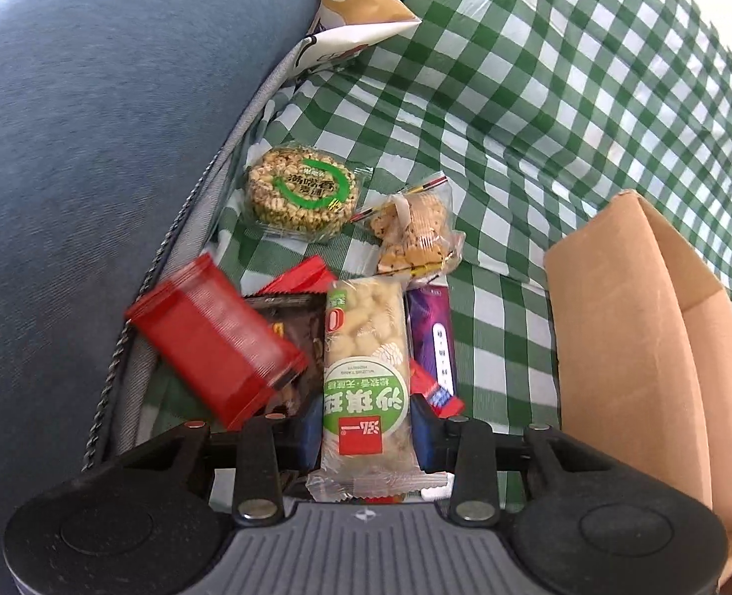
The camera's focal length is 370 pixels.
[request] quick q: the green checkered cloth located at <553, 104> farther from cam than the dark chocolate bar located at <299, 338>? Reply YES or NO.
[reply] YES
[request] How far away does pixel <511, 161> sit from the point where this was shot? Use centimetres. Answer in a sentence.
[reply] Along the camera's viewing axis, pixel <511, 161> is 46.5 cm out.
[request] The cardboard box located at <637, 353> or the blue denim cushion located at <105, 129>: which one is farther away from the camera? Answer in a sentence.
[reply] For the cardboard box located at <637, 353> versus the blue denim cushion located at <105, 129>, the deeper object is the cardboard box.
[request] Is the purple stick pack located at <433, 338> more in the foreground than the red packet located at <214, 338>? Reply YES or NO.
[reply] NO
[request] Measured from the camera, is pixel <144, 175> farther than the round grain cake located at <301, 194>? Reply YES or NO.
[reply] NO
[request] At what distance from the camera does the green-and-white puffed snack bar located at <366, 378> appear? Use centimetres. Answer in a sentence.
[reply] The camera is separated from the green-and-white puffed snack bar located at <366, 378> by 13.9 cm.
